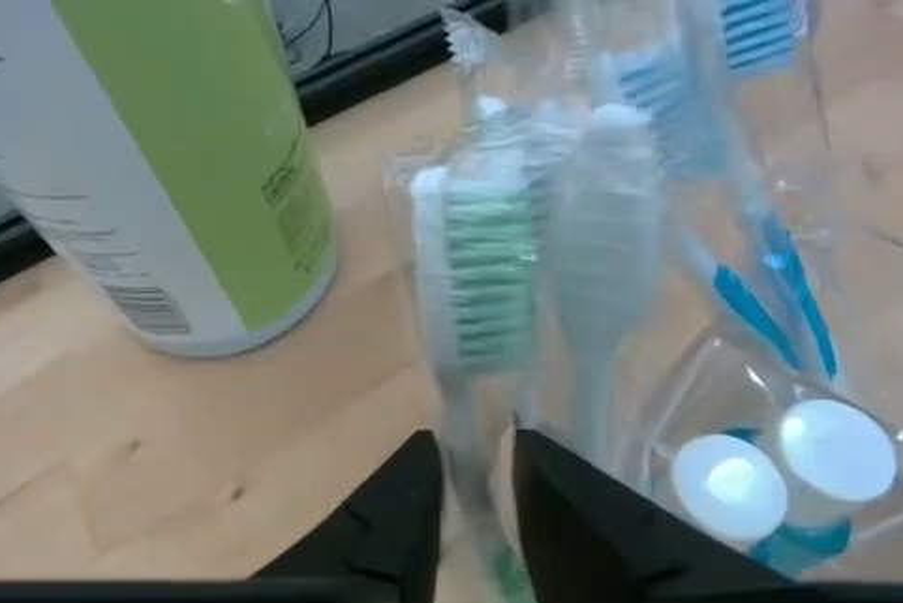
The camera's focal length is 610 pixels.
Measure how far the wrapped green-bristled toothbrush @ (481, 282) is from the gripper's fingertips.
About 3.0 cm
